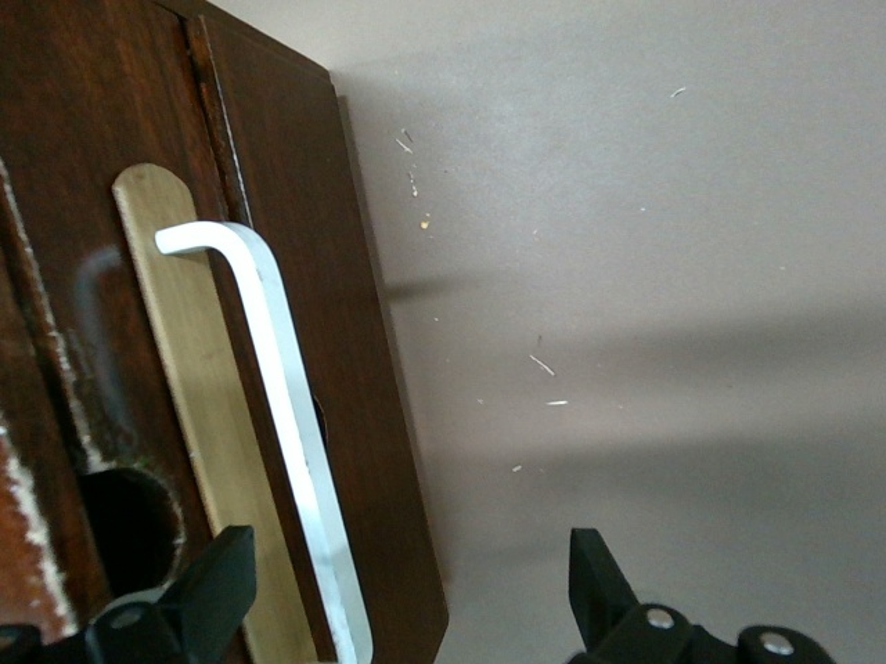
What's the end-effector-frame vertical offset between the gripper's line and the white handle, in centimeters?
Nudge it 9.0 centimeters up.
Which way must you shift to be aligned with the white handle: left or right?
My answer: left.
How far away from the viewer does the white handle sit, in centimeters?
Estimated at 15.6 centimeters.
